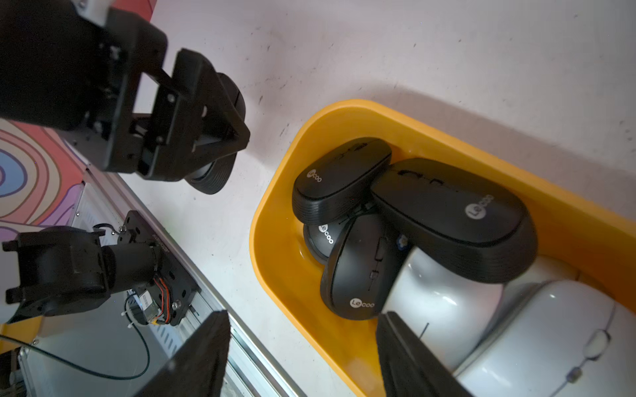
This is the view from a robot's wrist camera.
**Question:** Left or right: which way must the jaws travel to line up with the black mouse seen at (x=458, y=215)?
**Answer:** right

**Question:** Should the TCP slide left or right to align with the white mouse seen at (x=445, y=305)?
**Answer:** right

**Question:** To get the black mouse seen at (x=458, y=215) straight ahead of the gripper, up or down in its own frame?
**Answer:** up

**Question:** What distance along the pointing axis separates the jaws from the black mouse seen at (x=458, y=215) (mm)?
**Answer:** ~52 millimetres

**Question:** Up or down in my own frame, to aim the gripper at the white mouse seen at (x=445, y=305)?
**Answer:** down

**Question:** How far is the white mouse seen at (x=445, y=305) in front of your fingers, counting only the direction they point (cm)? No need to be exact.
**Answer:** ~4 centimetres

